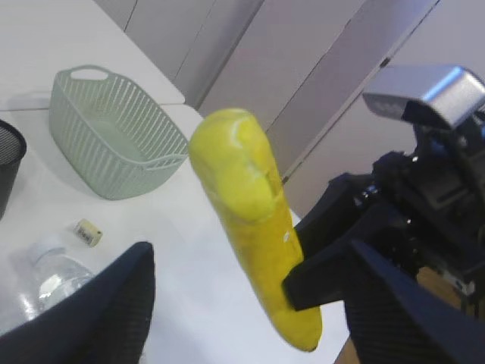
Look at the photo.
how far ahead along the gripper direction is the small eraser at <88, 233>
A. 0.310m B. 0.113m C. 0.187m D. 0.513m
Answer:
A
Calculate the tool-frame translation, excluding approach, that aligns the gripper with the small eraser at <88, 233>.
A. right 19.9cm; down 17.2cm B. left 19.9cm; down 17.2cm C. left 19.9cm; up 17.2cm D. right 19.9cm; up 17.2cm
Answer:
B
